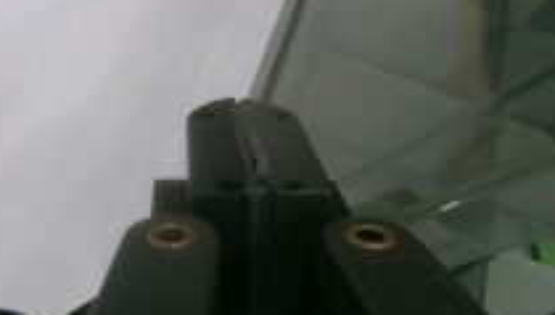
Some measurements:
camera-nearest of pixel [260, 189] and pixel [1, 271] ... pixel [260, 189]
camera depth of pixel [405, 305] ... 6.8 cm
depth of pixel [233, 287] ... 9.2 cm
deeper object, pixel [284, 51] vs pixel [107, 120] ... pixel [284, 51]
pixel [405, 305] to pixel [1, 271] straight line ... 14.4 cm
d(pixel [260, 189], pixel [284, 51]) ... 16.3 cm
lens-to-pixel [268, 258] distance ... 9.2 cm
